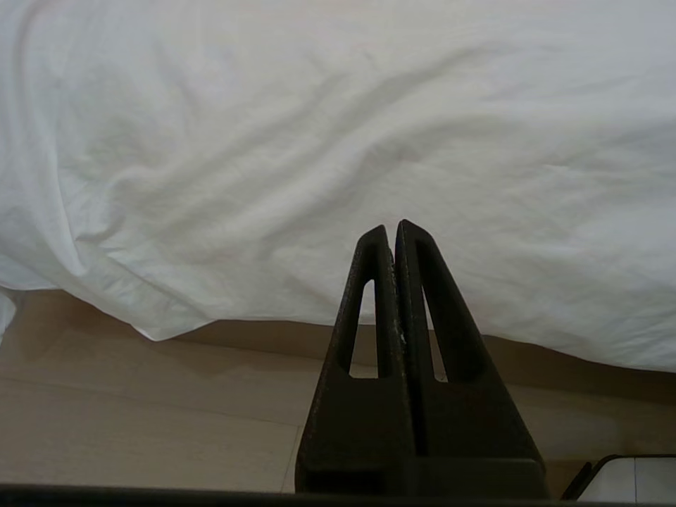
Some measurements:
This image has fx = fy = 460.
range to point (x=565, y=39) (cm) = 34.8
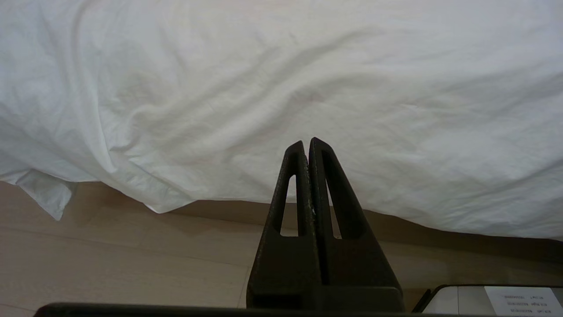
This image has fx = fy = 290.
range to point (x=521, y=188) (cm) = 37.7
